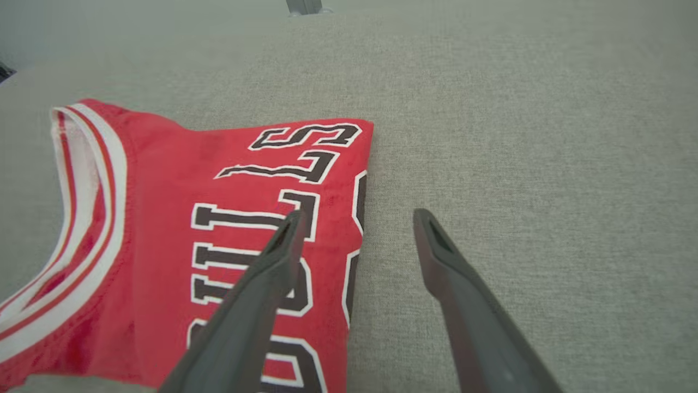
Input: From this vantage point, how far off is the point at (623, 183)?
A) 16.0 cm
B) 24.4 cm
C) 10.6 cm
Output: A
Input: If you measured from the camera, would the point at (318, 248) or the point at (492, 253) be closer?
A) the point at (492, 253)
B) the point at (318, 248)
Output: B
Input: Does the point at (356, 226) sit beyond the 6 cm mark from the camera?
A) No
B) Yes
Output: B
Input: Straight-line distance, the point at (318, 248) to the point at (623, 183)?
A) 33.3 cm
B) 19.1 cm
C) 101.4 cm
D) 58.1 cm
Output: B
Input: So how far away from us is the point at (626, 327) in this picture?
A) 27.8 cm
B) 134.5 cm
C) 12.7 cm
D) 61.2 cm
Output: C
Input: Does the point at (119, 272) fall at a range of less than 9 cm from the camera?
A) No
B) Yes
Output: A
